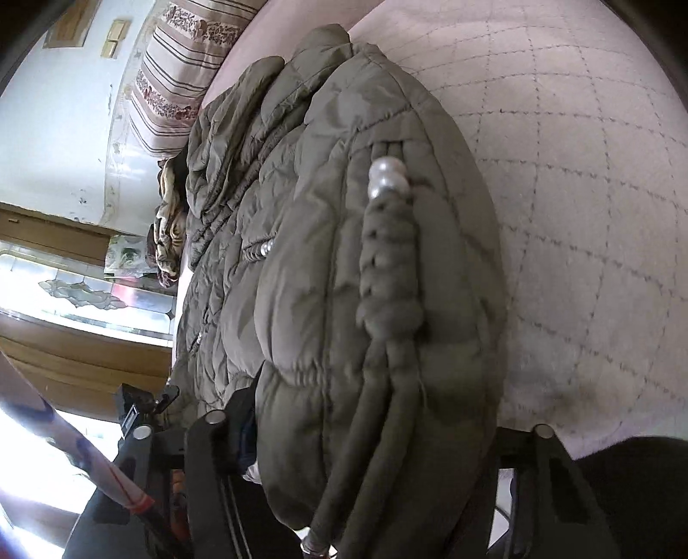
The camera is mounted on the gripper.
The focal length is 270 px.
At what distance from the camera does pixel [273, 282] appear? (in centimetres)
9.3 cm.

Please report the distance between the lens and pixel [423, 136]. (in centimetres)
9.3 cm.

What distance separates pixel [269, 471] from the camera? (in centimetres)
6.3 cm.

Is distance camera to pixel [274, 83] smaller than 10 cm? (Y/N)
N.

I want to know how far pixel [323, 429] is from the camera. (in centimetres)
6.4 cm.

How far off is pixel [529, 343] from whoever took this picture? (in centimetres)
7.9 cm.

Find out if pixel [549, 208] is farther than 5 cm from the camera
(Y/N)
Y.

